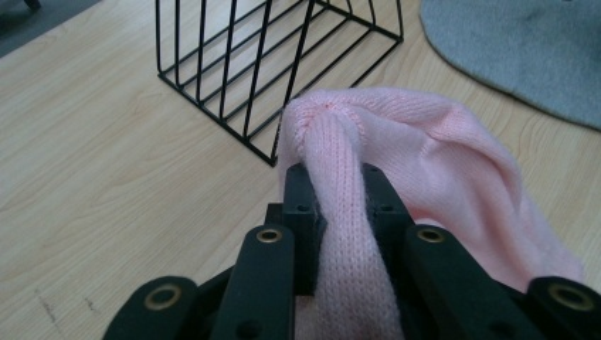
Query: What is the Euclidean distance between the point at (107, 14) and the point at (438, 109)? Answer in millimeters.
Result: Around 398 millimetres.
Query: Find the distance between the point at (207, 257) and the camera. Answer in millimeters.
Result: It's 215 millimetres away.
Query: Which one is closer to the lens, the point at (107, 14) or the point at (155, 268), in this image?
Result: Going with the point at (155, 268).
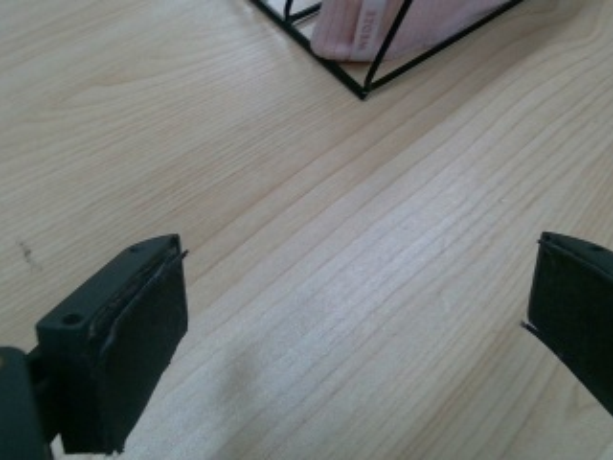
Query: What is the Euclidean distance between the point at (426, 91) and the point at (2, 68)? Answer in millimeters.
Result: Around 209 millimetres.
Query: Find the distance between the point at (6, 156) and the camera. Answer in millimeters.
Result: It's 182 millimetres away.
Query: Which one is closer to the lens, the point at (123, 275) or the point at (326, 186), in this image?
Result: Going with the point at (123, 275).
